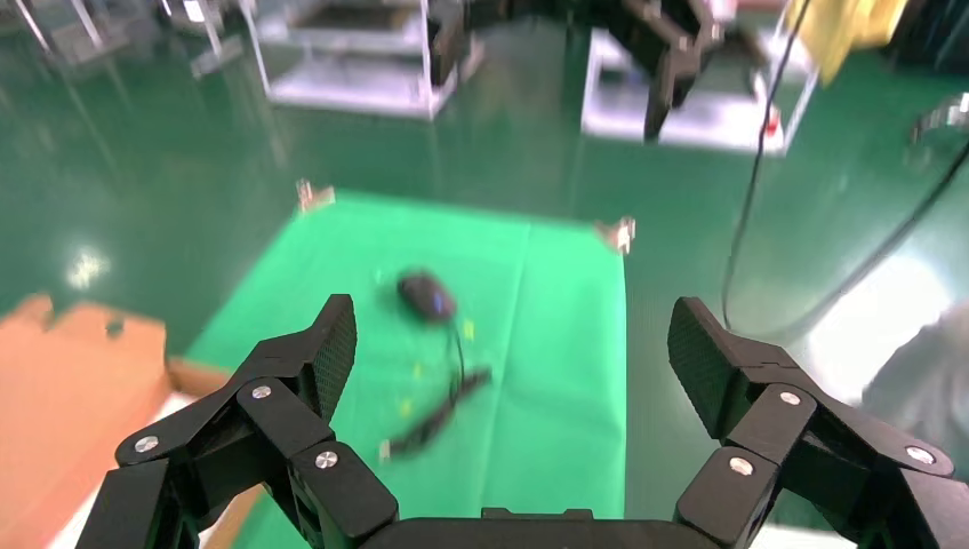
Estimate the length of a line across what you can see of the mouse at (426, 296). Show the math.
True size ~ 5.5 cm
Edges: (413, 310), (441, 282)
Size in the image = sqrt((441 - 413)**2 + (310 - 282)**2) = 40 px
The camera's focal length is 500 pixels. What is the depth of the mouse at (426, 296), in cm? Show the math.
Depth = focal length * true size / size in the image = 500 * 5.5 / 40 = 68.8 cm
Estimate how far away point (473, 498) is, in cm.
51.3
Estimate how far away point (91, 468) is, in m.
0.506
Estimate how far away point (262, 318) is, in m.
0.660
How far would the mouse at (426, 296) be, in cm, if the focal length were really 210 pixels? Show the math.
Depth = focal length * true size / size in the image = 210 * 5.5 / 40 = 28.9 cm
